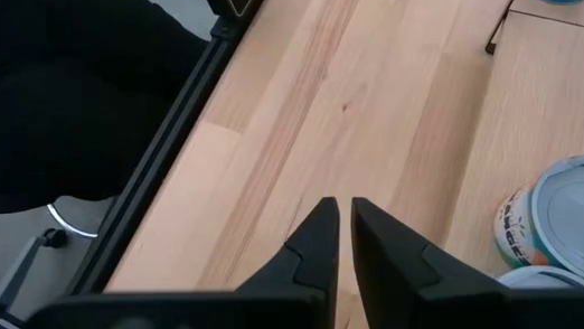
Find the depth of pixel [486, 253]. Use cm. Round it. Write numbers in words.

twenty-three centimetres

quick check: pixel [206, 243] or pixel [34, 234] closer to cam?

pixel [206, 243]

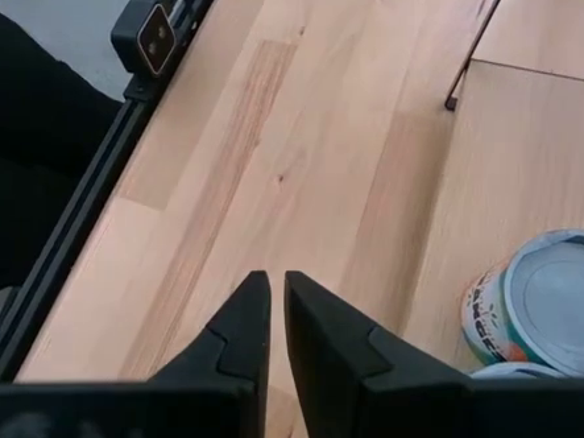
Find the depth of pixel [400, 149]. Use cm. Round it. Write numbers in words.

thirty-four centimetres

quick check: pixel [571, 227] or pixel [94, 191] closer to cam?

pixel [571, 227]

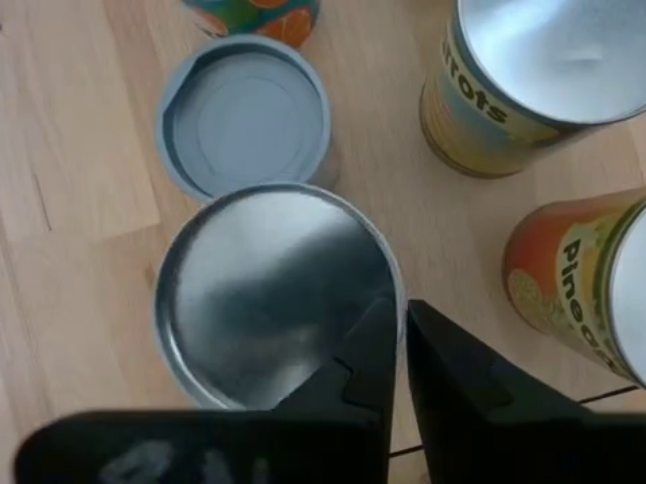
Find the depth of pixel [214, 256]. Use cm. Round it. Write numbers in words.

thirteen centimetres

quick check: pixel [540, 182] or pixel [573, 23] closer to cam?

pixel [573, 23]

